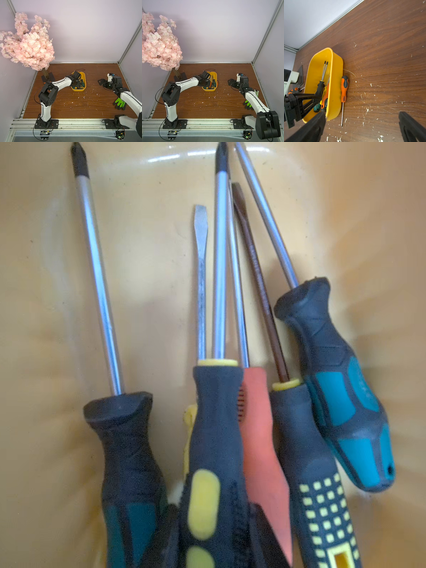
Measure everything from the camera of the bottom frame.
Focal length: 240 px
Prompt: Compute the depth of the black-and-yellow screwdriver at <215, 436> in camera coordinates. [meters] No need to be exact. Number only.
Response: 0.09

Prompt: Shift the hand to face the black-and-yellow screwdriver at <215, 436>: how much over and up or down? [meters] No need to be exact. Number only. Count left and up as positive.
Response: [0.00, 0.03]

